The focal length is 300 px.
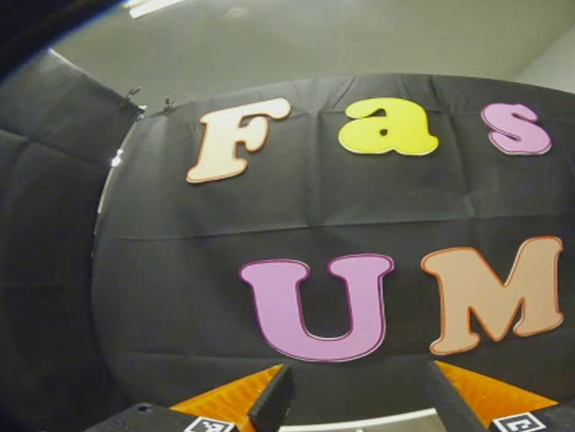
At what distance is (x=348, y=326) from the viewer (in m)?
0.520

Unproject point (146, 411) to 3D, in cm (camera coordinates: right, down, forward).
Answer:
(-5.9, 7.5, 7.3)

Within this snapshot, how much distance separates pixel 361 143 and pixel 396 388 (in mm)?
637

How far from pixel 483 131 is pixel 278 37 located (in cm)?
130.3

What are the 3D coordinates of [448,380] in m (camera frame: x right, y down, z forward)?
(0.070, 0.085, 0.095)

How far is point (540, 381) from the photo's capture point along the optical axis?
0.358 meters

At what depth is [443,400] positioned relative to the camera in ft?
0.283

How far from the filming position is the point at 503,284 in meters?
0.448

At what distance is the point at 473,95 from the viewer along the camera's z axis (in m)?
0.631

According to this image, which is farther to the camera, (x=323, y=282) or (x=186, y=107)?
(x=186, y=107)

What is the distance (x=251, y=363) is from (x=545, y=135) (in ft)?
3.220

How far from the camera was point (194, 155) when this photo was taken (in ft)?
2.454

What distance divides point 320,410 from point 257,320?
10.66 inches

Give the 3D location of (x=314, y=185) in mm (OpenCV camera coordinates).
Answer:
(57, -76, 625)

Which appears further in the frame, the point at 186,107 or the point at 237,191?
the point at 186,107

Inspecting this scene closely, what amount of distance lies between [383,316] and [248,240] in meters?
0.333

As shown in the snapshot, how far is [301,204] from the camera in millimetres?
615

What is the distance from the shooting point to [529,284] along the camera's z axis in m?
0.428

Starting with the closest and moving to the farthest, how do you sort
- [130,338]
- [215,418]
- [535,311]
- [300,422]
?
[215,418] < [535,311] < [300,422] < [130,338]

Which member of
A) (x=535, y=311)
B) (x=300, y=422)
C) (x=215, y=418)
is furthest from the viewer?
(x=300, y=422)

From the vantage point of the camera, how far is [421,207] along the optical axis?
54.4 cm

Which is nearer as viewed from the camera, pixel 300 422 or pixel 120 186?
pixel 300 422

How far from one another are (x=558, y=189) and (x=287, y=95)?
78.8 centimetres
